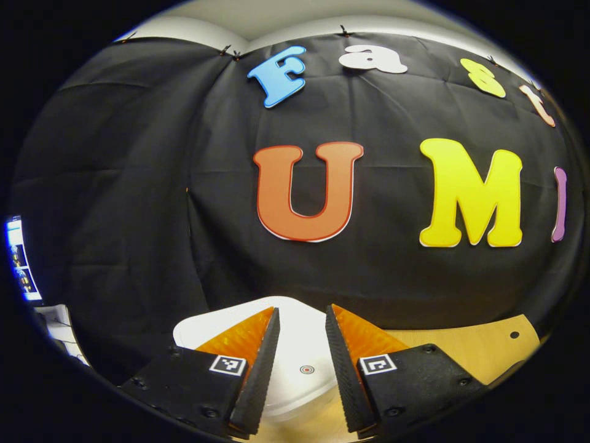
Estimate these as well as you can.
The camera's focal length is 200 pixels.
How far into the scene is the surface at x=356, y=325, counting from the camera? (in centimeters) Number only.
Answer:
10.1
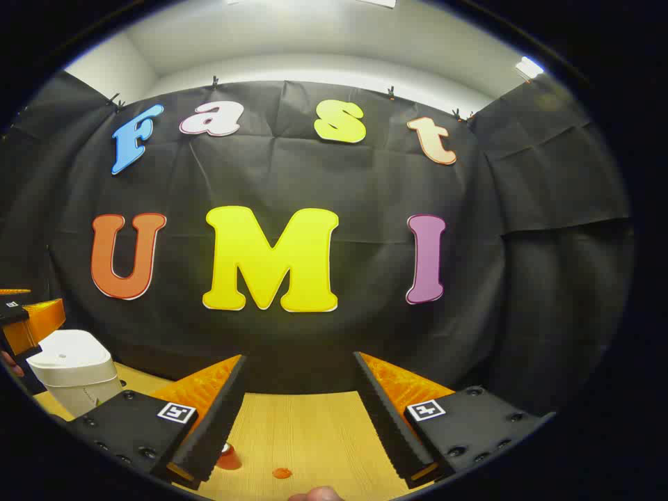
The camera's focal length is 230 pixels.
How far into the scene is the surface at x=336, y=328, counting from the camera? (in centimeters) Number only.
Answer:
59.2
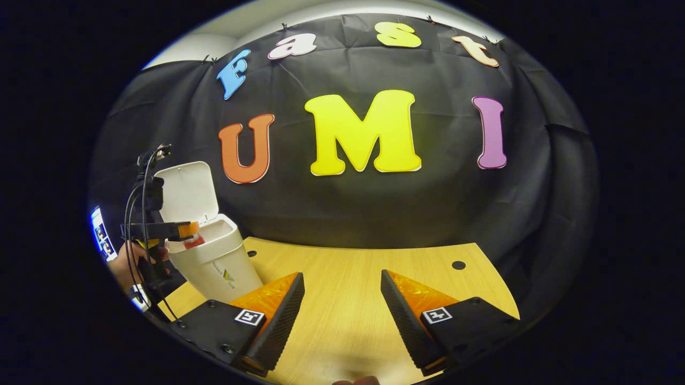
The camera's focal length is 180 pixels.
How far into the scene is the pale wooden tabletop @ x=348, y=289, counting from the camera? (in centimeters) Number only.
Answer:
47.3
